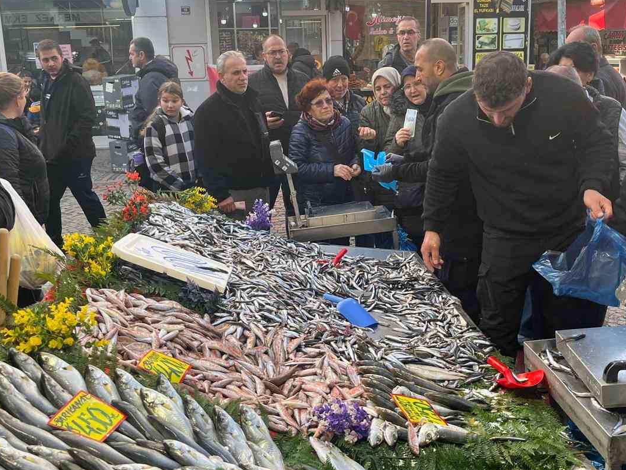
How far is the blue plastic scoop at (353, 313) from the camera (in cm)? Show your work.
Edges: (323, 294), (377, 325)
Physical size ≈ 34.6 cm
Size in the image = √((377 - 323)² + (325 - 294)²) = 62 px
Focal length ≈ 680 px
Distance from the camera = focal length · physical size / size in the image = 680 · 34.6 / 62 = 379.5 cm
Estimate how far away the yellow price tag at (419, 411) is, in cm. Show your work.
Edges: (392, 394), (447, 424)
Physical size ≈ 24.9 cm
Size in the image = √((447 - 392)² + (424 - 394)²) = 63 px
Distance from the camera = focal length · physical size / size in the image = 680 · 24.9 / 63 = 268.8 cm
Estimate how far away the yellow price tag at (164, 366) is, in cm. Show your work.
Edges: (142, 356), (185, 376)
Physical size ≈ 20.2 cm
Size in the image = √((185 - 142)² + (376 - 356)²) = 47 px
Distance from the camera = focal length · physical size / size in the image = 680 · 20.2 / 47 = 292.3 cm
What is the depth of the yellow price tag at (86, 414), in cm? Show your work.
Edges: (48, 424), (125, 417)
Physical size ≈ 27.2 cm
Size in the image = √((125 - 48)² + (424 - 417)²) = 77 px
Distance from the camera = focal length · physical size / size in the image = 680 · 27.2 / 77 = 240.2 cm
